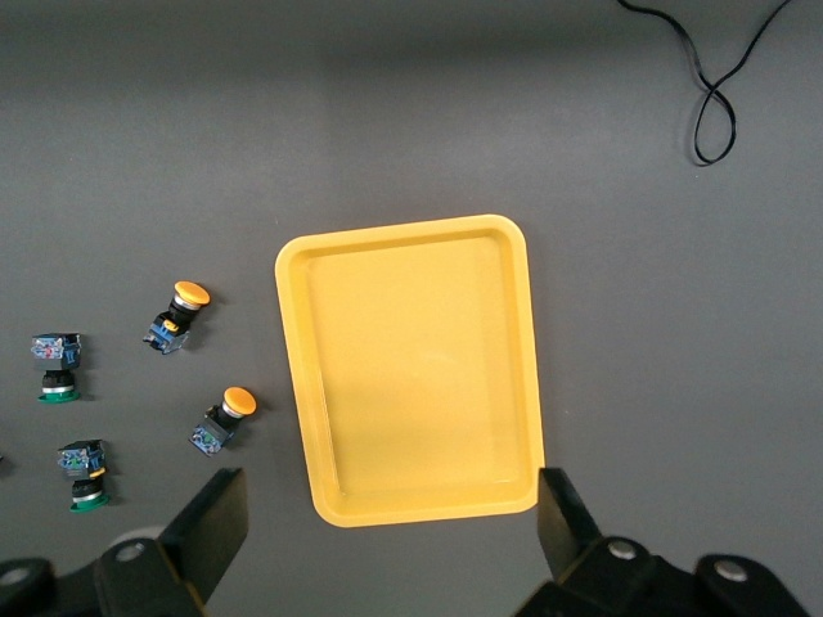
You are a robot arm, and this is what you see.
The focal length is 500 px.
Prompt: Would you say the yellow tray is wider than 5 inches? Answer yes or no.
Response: Yes.

